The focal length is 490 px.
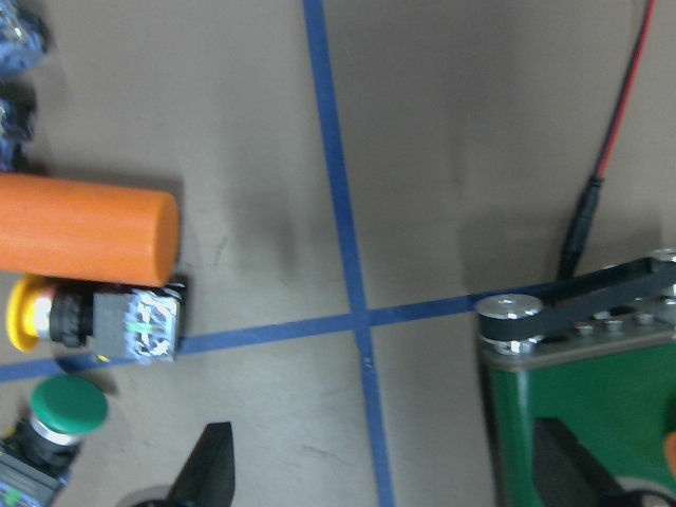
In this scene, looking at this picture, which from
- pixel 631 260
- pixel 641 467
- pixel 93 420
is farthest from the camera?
pixel 631 260

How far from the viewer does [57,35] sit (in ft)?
0.79

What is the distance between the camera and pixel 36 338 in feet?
0.82

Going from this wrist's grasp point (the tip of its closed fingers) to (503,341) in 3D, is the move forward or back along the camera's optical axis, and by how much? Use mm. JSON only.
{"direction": "forward", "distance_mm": 55}

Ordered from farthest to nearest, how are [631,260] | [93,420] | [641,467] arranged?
1. [631,260]
2. [93,420]
3. [641,467]

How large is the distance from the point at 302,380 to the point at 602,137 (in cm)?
21.8

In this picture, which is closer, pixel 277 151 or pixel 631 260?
pixel 277 151

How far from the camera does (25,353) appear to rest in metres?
0.27

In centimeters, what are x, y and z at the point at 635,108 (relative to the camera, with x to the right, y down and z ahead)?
(16.4, -8.2, 27.2)

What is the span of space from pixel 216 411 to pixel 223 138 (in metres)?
0.15

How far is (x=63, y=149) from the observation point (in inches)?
9.91

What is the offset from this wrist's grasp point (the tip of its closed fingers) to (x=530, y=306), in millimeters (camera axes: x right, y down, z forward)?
(71, -35, 55)

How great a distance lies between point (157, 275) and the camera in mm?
229

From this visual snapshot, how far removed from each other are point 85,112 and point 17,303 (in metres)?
0.10

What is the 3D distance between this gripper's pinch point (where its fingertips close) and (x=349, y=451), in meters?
0.15

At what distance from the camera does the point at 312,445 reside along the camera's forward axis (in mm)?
294

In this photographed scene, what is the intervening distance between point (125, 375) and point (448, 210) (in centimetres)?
20.4

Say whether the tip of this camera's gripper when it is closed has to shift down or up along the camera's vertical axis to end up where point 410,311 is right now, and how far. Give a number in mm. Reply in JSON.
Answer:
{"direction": "up", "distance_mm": 25}

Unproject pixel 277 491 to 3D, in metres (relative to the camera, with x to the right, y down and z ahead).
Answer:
(-0.039, 0.144, 0.298)

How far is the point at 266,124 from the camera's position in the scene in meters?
0.26

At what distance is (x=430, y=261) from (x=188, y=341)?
144 millimetres

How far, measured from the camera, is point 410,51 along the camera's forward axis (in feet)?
0.84

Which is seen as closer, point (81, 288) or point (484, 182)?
point (81, 288)

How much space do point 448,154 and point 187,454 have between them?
0.752ft

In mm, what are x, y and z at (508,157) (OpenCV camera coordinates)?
(93, -54, 271)

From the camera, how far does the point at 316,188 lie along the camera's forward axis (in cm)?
26.6
